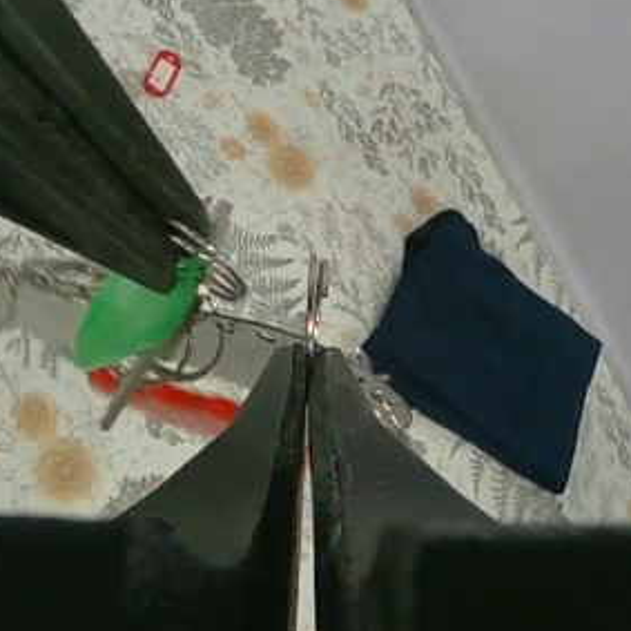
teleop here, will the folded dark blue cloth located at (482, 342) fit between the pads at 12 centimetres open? no
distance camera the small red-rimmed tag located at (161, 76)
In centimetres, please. 70.7
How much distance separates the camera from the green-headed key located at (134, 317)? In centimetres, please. 13.0
